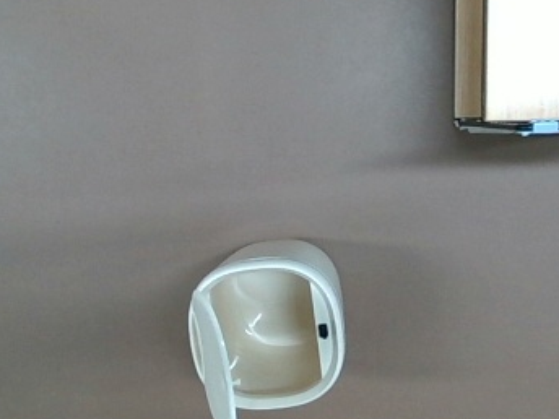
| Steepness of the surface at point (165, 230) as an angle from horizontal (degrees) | 0 |
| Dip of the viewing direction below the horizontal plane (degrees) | 79 |
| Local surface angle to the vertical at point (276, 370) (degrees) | 19 |
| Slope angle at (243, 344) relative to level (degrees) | 47 |
